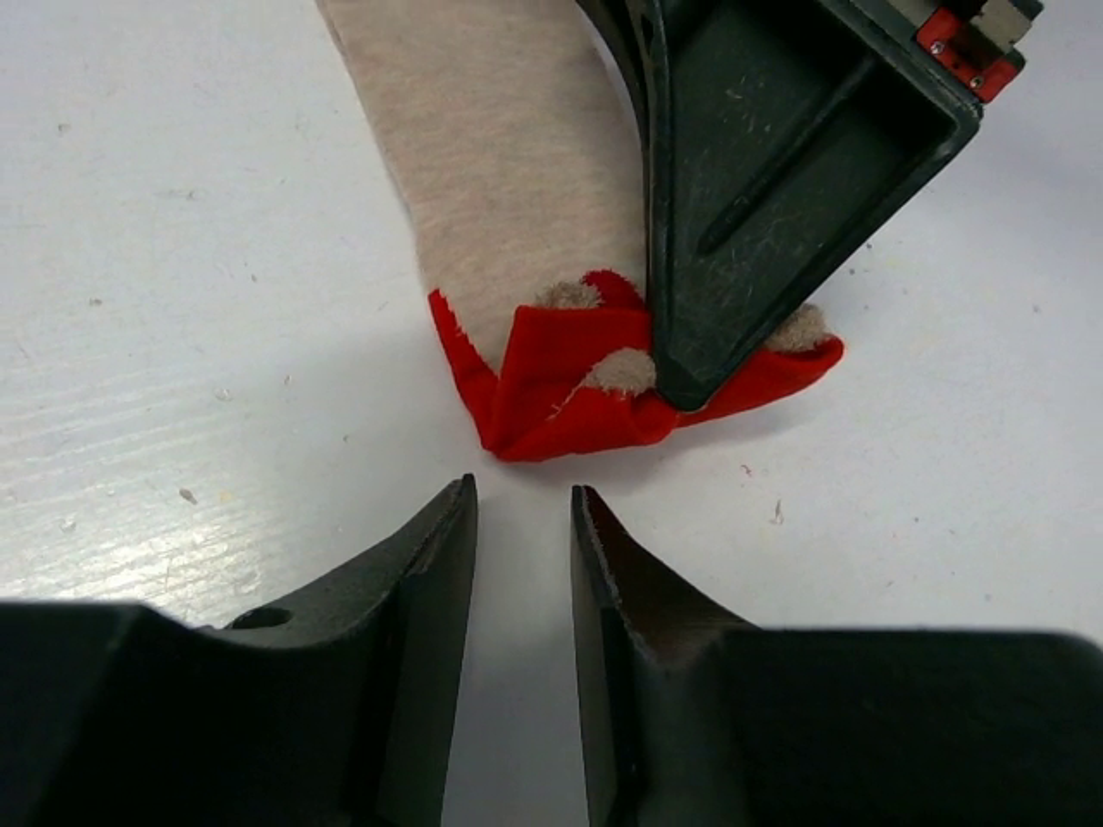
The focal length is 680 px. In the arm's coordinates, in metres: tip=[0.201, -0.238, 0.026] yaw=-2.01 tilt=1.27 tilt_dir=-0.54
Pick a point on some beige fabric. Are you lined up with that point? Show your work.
Beige fabric: pixel (504, 130)
Where the gripper would land if lowered straight down: (500, 516)
Error right in the picture ≈ -0.006 m
Error up in the picture ≈ 0.112 m
Picture right, in the arm's axes = (cos(yaw), sin(yaw)) = (cos(-2.01), sin(-2.01)) = (-0.425, -0.905)
Picture up, in the arm's axes = (-sin(yaw), cos(yaw)) = (0.905, -0.425)
Move = error right × picture right + error up × picture up = -0.006 × (-0.425, -0.905) + 0.112 × (0.905, -0.425) = (0.104, -0.042) m
New position = tip + move = (0.201, -0.238) + (0.104, -0.042) = (0.305, -0.280) m
Distance to move = √(0.104² + (-0.042)²) = 0.112 m
Lined up (within 0.02 m)? 0.112 ≥ 0.02, so no
